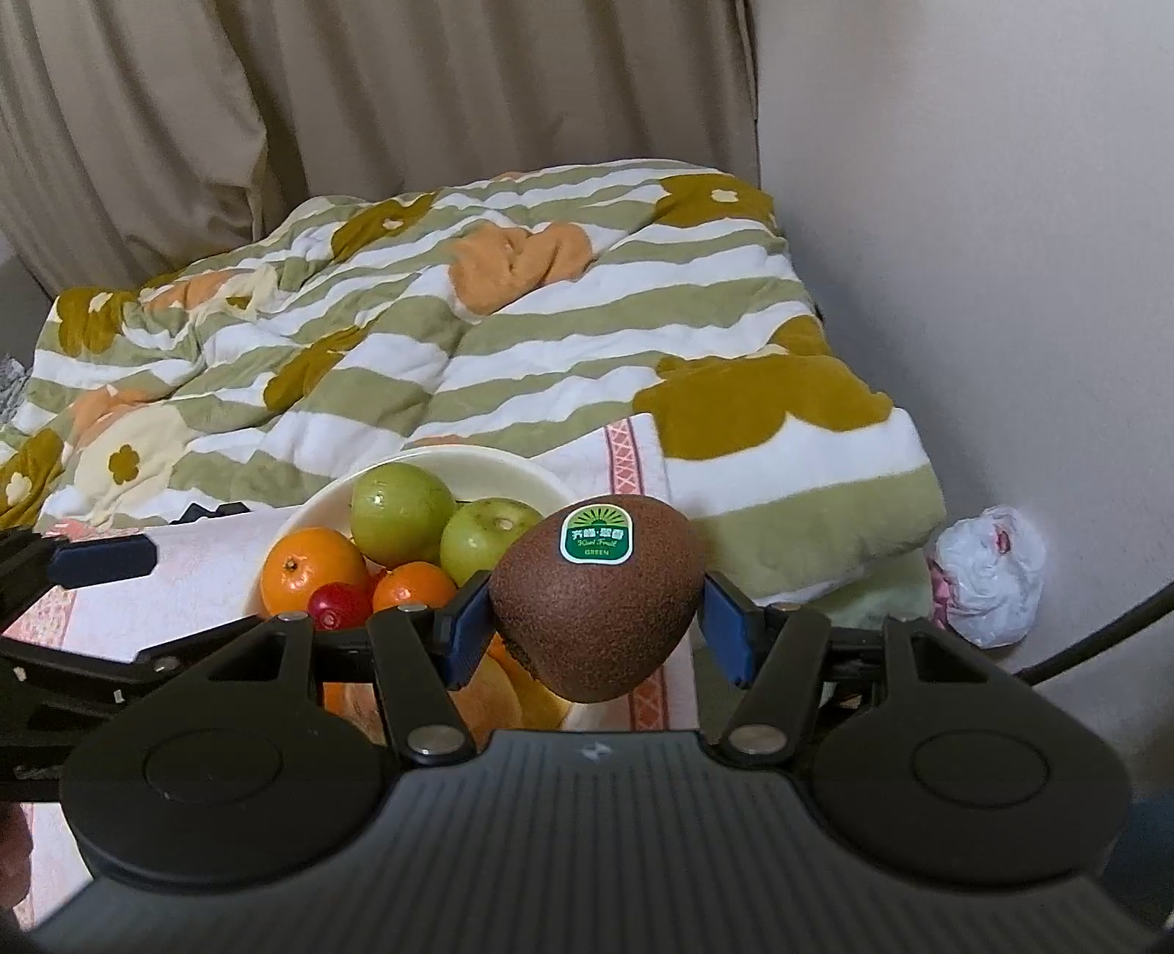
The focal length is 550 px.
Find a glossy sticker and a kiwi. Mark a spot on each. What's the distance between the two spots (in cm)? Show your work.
Glossy sticker: pixel (596, 538), depth ≈ 12.8 cm
Kiwi: pixel (591, 606), depth ≈ 11.7 cm
Offset in the image plane ≈ 1.4 cm
Depth offset = 12.8 - 11.7 = 1.1 cm
Total distance = √(offset in the image plane² + depth offset²) = √(1.4² + 1.1²) = 1.8 cm
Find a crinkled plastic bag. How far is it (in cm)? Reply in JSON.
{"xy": [987, 577], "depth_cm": 48.0}
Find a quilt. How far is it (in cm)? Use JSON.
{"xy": [456, 353], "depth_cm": 72.1}
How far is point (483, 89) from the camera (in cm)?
104.0
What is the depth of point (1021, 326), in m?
0.442
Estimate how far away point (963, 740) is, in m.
0.048
